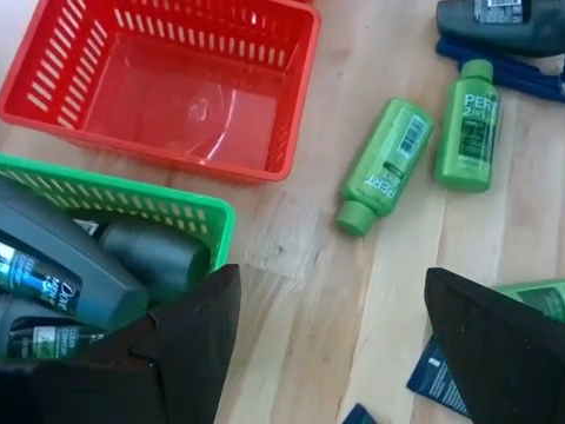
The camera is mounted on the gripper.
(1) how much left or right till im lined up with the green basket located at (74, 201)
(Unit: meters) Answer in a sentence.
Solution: Lining my fingers up with the green basket located at (74, 201) takes a sideways move of 0.136 m to the left.
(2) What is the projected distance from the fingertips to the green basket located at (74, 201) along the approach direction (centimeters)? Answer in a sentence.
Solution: The approach depth from the fingertips to the green basket located at (74, 201) is about 10.5 cm.
